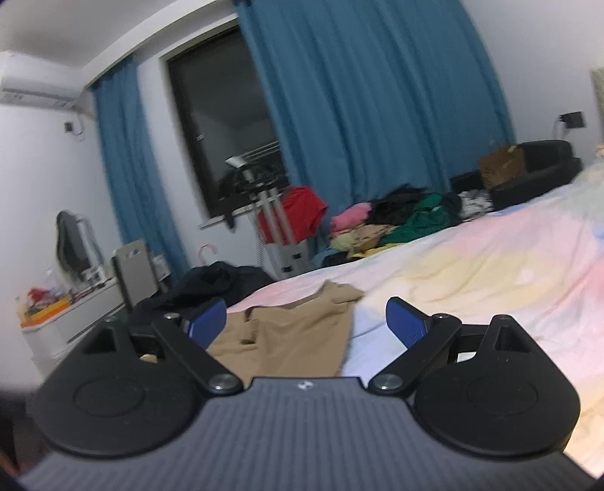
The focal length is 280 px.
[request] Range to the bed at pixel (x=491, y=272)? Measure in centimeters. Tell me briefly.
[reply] Relative to the camera, the bed at pixel (x=491, y=272) sits at a depth of 44.7 centimeters.
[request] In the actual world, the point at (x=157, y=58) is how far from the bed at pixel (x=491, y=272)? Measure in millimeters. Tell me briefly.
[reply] distance from the point at (x=157, y=58) to the bed at pixel (x=491, y=272) is roughly 2594 millimeters
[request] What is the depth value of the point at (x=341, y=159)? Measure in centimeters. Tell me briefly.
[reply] The z-distance from the camera to the point at (x=341, y=159) is 168.5 centimeters.
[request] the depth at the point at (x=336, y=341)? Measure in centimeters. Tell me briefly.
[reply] The point at (x=336, y=341) is at a depth of 39.3 centimeters.
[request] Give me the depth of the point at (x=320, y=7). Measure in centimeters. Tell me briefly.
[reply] The camera sees the point at (x=320, y=7) at a depth of 148.9 centimeters.
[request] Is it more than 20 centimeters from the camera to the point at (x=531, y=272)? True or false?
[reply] True.
